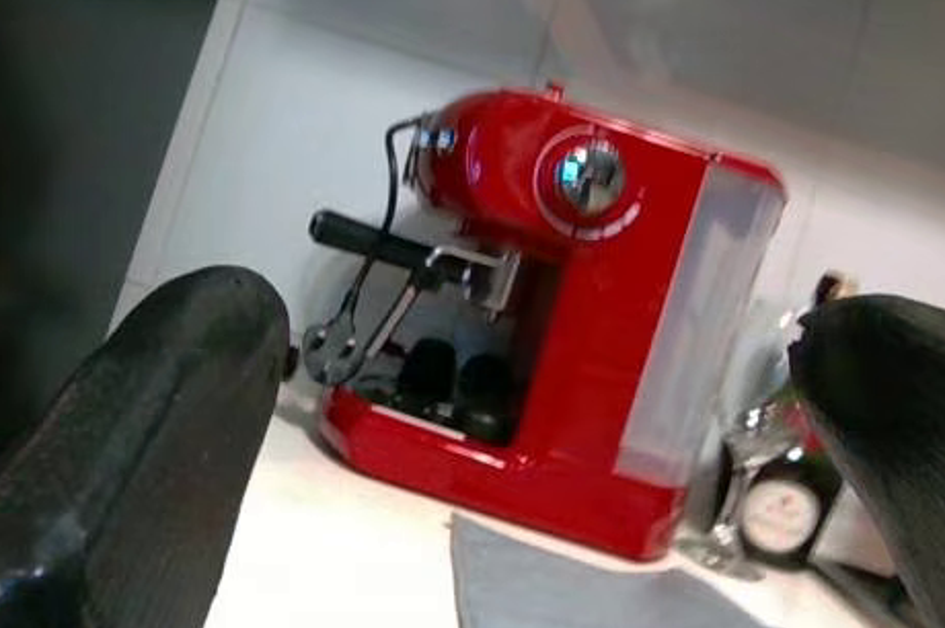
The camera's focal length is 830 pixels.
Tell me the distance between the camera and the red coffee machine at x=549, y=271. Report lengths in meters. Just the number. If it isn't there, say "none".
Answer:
0.580
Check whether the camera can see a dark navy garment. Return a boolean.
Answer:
false
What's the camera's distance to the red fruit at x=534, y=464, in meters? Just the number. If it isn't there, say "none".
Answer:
none
